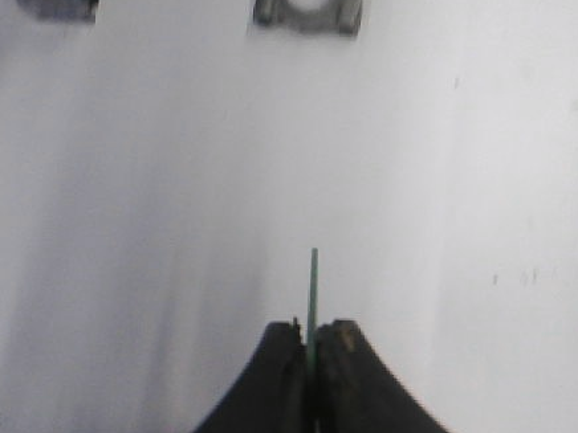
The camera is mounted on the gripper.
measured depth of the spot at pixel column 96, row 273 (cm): 31
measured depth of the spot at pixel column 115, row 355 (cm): 30
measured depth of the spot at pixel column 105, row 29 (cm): 34
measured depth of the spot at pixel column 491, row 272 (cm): 29
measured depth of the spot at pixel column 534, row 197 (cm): 29
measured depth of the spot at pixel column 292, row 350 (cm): 11
